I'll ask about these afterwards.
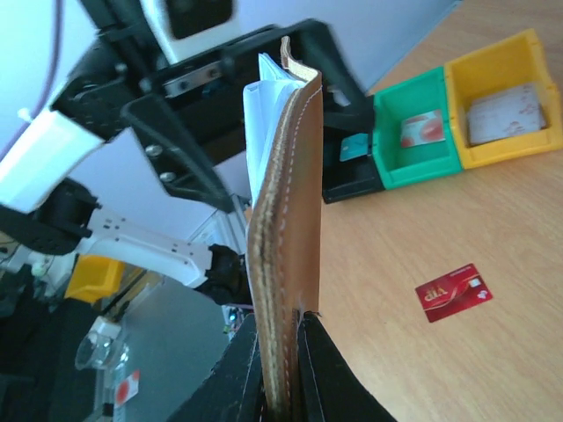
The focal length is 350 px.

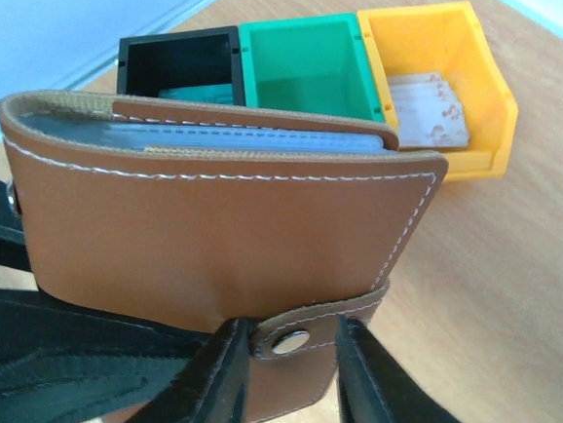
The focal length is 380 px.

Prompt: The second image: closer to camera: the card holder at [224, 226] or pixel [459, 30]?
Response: card holder at [224, 226]

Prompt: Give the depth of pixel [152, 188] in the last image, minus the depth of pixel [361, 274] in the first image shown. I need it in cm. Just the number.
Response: -50

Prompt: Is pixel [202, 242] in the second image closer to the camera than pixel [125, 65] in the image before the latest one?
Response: Yes.

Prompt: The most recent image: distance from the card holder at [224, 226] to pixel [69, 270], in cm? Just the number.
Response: 3

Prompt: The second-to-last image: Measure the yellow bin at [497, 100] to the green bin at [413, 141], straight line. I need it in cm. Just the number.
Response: 14

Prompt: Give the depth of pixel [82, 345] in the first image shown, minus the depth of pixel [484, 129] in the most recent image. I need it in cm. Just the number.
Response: 48

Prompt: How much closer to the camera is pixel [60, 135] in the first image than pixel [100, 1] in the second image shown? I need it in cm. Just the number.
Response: 17

